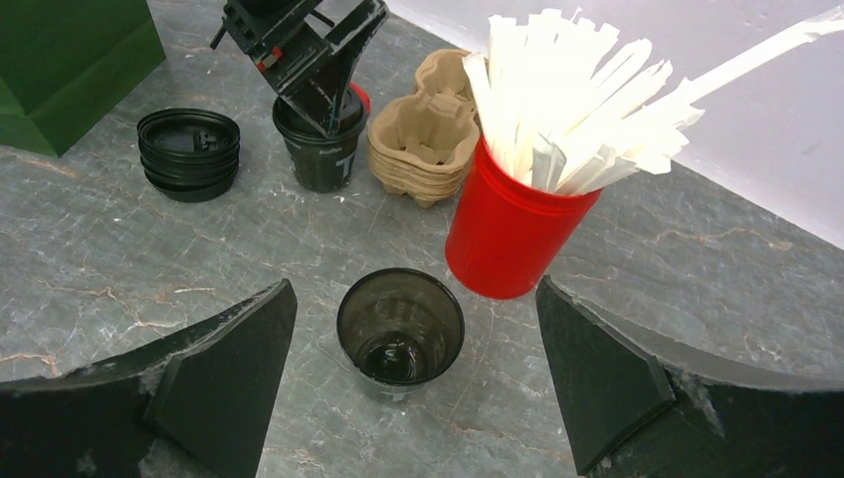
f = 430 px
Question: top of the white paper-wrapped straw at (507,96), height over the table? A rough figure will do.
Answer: It reaches 22 centimeters.

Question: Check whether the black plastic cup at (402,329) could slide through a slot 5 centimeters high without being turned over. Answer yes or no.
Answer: No

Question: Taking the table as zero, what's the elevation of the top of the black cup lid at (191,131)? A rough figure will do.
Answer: Its top is 6 centimeters up.

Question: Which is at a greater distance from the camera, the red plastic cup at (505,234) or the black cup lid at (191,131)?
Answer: I'd go with the black cup lid.

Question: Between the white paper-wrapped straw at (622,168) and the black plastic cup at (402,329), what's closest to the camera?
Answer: The closer one is the white paper-wrapped straw.

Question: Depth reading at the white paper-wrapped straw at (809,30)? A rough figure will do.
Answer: Close to 23 centimeters.

